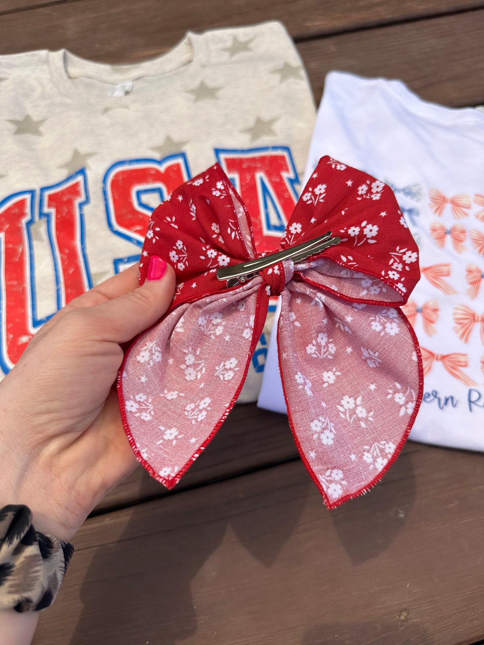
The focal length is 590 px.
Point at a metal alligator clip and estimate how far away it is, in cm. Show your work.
Location: (273, 258)
Edge pixels: (219, 278), (339, 237)
Apparent size = √((339 − 219)² + (278 − 237)²) = 127 px
Real size ≈ 5.9 cm
Distance from the camera = focal length × real size / apparent size = 590 × 5.9 / 127 = 27.4 cm
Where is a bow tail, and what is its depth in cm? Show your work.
Location: (347, 387)
Edge pixels: (334, 296), (360, 491)
Apparent size = √((360 − 334)² + (491 − 296)²) = 197 px
Real size ≈ 9.4 cm
Distance from the camera = focal length × real size / apparent size = 590 × 9.4 / 197 = 28.2 cm
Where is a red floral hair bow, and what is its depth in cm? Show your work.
Location: (314, 329)
Edge pixels: (128, 438), (410, 237)
Apparent size = √((410 − 128)² + (438 − 237)²) = 346 px
Real size ≈ 16.4 cm
Distance from the camera = focal length × real size / apparent size = 590 × 16.4 / 346 = 28.0 cm
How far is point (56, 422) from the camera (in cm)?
30.4
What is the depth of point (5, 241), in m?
0.405
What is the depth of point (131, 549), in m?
0.336
